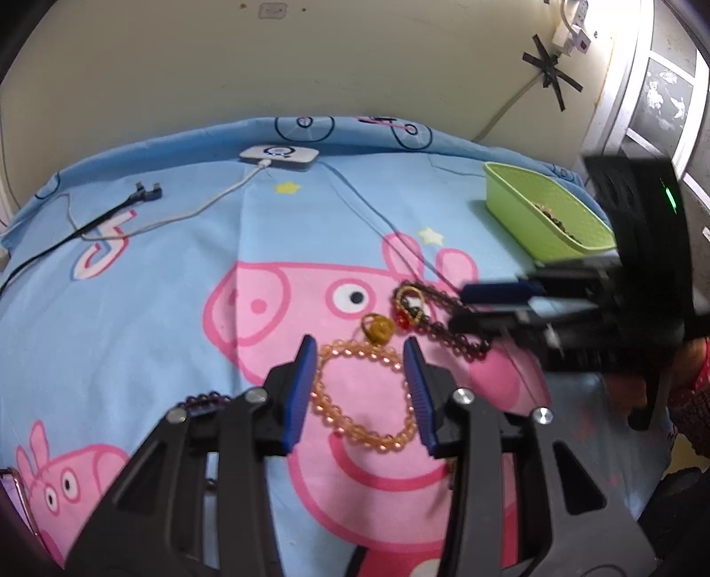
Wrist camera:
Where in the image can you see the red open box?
The camera can't see the red open box from here.
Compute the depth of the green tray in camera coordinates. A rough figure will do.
Approx. 25 centimeters
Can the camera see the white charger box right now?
Yep
